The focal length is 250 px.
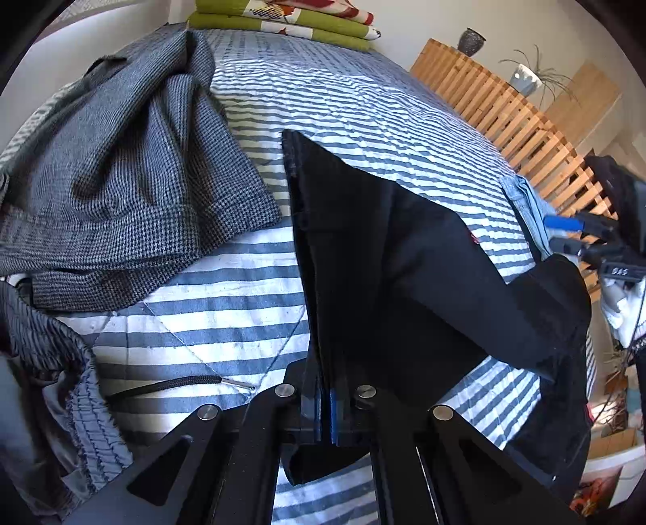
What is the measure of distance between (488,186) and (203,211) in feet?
1.585

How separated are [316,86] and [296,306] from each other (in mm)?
393

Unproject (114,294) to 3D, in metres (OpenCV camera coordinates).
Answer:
(-0.135, 0.009, 0.119)

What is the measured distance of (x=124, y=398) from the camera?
0.342 feet

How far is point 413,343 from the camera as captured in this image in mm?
177

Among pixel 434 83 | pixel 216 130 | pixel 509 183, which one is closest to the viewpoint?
pixel 216 130

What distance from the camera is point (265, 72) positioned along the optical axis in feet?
1.078

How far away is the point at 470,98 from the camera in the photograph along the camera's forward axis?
707 mm

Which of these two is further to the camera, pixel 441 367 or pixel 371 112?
pixel 371 112

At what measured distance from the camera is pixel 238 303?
0.520ft

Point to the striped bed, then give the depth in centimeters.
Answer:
(226,323), 15.0 centimeters

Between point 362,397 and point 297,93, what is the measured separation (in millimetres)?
404

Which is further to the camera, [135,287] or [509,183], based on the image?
[509,183]

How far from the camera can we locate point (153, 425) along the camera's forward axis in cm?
10.4

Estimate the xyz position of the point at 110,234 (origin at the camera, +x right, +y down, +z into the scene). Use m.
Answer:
(-0.130, -0.028, 0.109)

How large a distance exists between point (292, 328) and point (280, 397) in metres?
0.087

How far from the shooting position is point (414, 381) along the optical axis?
16.6cm

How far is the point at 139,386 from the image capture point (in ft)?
0.368
